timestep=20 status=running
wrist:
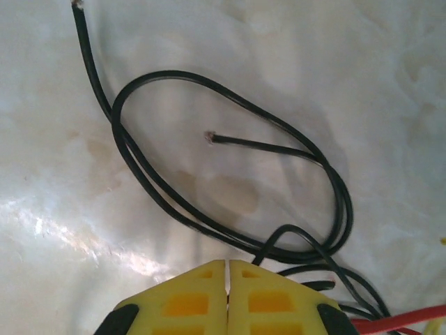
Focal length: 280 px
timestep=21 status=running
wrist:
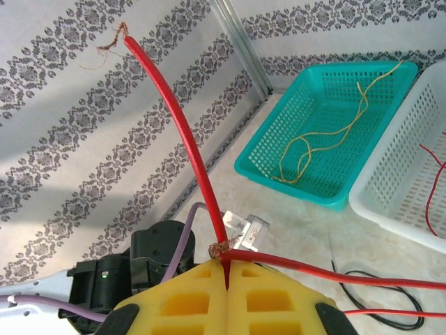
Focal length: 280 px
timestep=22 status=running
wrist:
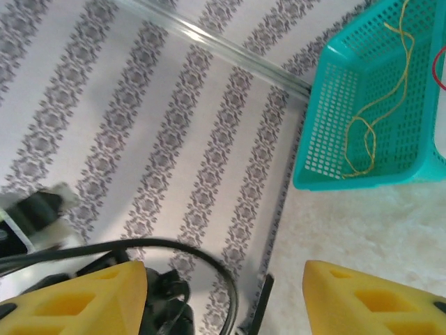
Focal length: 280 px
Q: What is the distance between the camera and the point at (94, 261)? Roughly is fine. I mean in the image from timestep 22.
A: around 0.18 m
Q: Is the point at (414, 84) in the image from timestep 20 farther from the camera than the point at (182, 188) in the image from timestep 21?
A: nope
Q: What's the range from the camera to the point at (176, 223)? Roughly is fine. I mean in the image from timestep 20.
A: around 0.12 m
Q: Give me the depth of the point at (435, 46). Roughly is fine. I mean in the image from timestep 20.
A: around 0.13 m
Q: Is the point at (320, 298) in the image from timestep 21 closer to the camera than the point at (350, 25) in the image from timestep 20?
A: yep
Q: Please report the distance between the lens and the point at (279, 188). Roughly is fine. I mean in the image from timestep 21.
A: around 0.52 m
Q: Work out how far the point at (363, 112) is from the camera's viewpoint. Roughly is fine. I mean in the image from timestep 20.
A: around 0.13 m
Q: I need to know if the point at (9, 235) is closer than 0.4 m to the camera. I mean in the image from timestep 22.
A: yep
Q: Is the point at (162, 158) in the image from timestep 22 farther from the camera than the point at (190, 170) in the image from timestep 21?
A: nope
